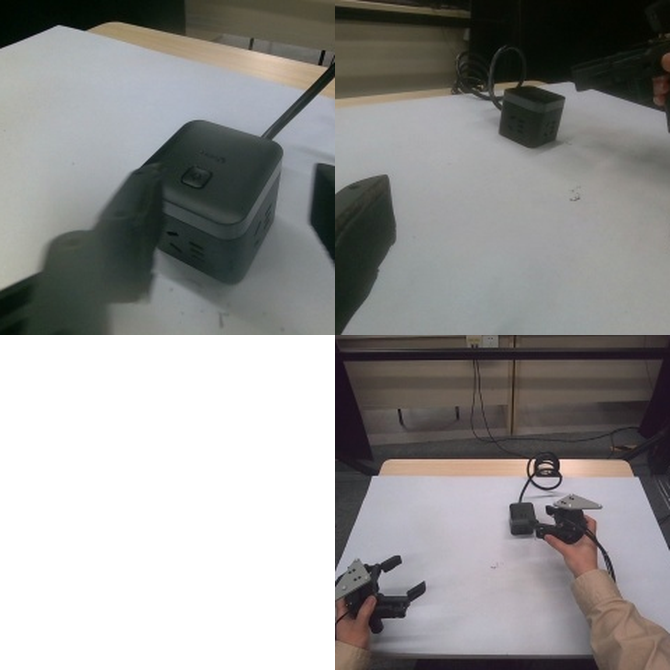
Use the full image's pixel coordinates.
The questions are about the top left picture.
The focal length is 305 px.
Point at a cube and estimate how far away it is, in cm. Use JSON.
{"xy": [223, 189], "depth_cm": 13.7}
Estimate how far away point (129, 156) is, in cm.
24.3
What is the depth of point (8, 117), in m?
0.297
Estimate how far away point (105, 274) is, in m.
0.069
